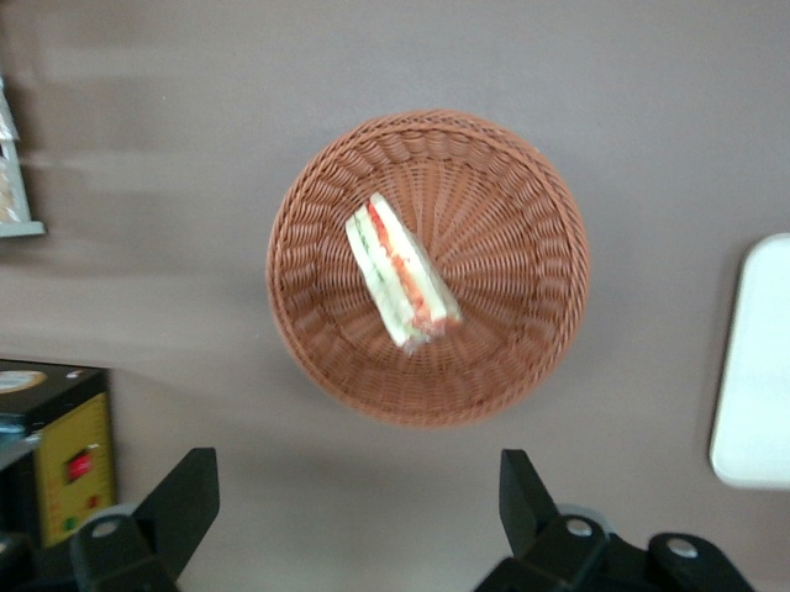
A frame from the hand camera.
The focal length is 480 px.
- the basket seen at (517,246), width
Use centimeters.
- 29.2 centimetres wide.
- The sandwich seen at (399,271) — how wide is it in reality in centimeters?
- It's about 5.7 centimetres across.
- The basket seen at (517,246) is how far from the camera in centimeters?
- Depth: 46.5 centimetres.
